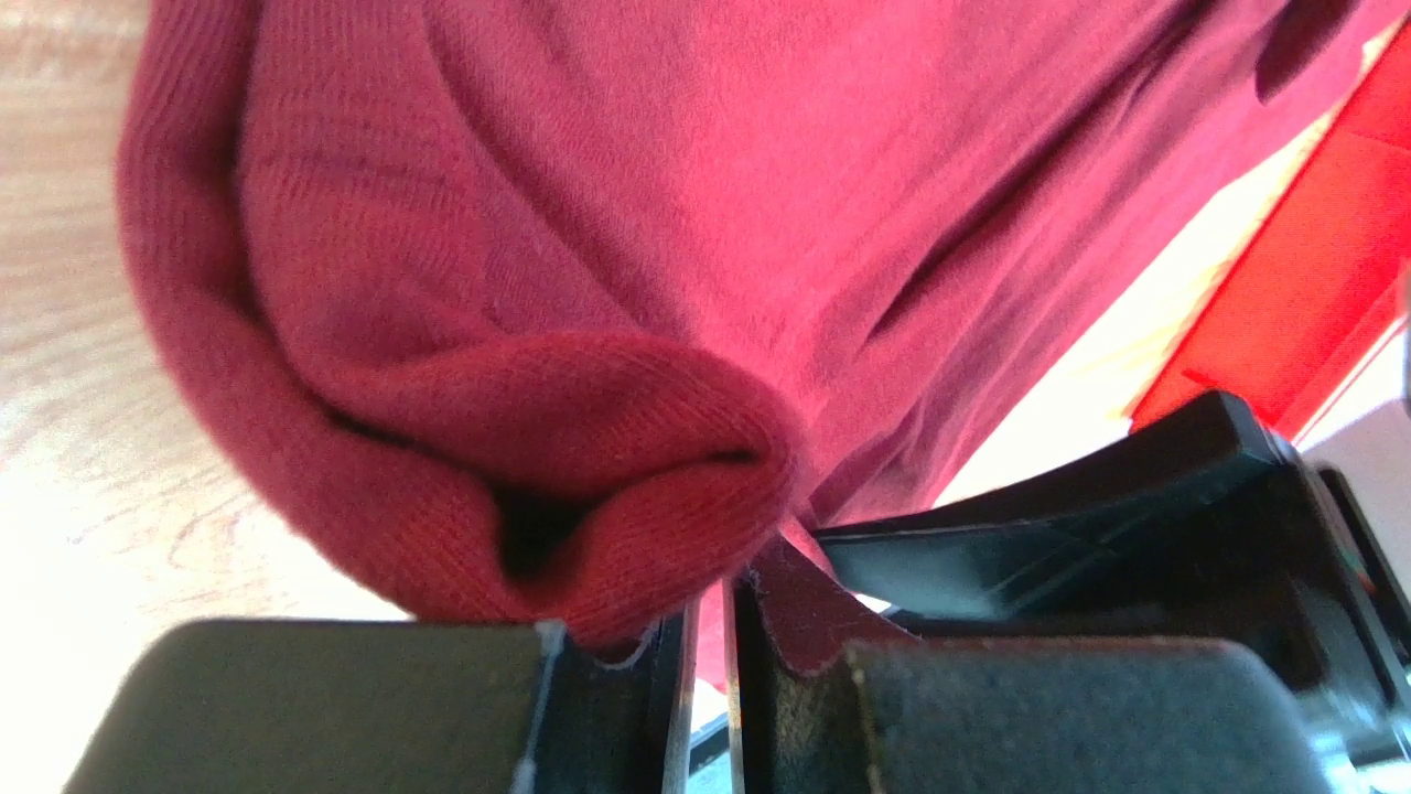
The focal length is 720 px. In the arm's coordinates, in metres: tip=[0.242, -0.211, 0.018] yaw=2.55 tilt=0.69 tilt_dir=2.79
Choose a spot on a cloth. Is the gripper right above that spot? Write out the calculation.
Cloth: at (620, 277)
Going straight down, the gripper lands at: (679, 464)
Gap right in the image ≈ -0.013 m
Gap up in the image ≈ 0.054 m
Image right, in the arm's axes = (cos(yaw), sin(yaw)) = (cos(2.55), sin(2.55)) = (-0.830, 0.558)
Image up, in the arm's axes = (-sin(yaw), cos(yaw)) = (-0.558, -0.830)
Move = gap right · image right + gap up · image up = -0.013 · (-0.830, 0.558) + 0.054 · (-0.558, -0.830) = (-0.019, -0.052) m
Target = tip + move = (0.242, -0.211) + (-0.019, -0.052) = (0.223, -0.263) m
Distance to move = √((-0.019)² + (-0.052)²) = 0.055 m
Lined up (within 0.02 m)? 0.055 ≥ 0.02, so no
